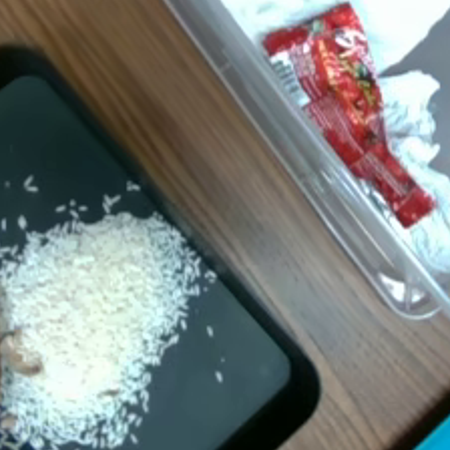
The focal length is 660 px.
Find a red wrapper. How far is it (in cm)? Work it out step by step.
Pixel: (350, 99)
Edges: (306, 22), (382, 200)
Size in pixels = √((382 - 306)² + (200 - 22)²) = 194 px
True size ≈ 11.2 cm
Distance = focal length × true size / size in pixels = 660 × 11.2 / 194 = 38.1 cm
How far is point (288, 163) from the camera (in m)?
0.413
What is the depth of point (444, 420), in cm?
41.7
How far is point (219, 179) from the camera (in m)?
0.405
